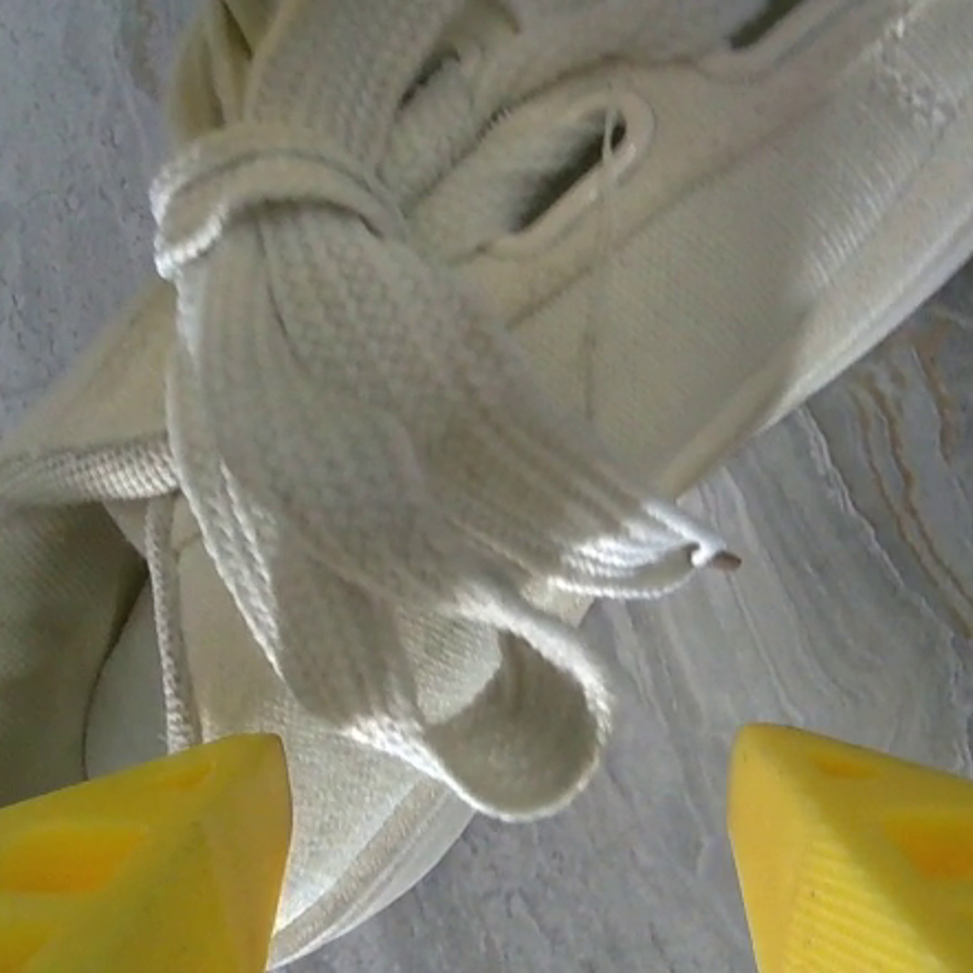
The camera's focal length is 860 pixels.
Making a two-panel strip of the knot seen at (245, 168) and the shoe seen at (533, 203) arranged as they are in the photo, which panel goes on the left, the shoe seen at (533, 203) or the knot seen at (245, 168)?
the knot

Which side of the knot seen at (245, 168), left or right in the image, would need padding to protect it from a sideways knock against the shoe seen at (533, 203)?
right

